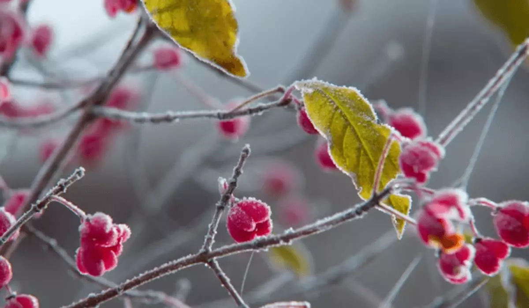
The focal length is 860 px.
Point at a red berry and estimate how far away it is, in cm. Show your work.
Location: (420, 159)
Edges: (404, 175), (437, 144)
Span in the image = sqrt((437 - 404)^2 + (175 - 144)^2) = 45 px
True span ≈ 1.1 cm
Distance = focal length * true span / span in the image = 860 * 1.1 / 45 = 21.0 cm
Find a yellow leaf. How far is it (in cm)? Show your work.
Location: (354, 139)
Edges: (314, 78), (404, 228)
Span in the image = sqrt((404 - 314)^2 + (228 - 78)^2) = 175 px
True span ≈ 4.4 cm
Distance = focal length * true span / span in the image = 860 * 4.4 / 175 = 21.6 cm
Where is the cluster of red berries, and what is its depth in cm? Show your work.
Location: (100, 244)
Edges: (89, 274), (110, 216)
Span in the image = sqrt((110 - 89)^2 + (274 - 216)^2) = 62 px
True span ≈ 1.5 cm
Distance = focal length * true span / span in the image = 860 * 1.5 / 62 = 20.8 cm
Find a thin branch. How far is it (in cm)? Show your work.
Location: (185, 115)
Edges: (96, 115), (290, 102)
Span in the image = sqrt((290 - 96)^2 + (115 - 102)^2) = 194 px
True span ≈ 5.5 cm
Distance = focal length * true span / span in the image = 860 * 5.5 / 194 = 24.4 cm
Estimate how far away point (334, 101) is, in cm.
21.7
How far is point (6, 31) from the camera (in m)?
0.262
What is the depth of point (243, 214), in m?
0.217
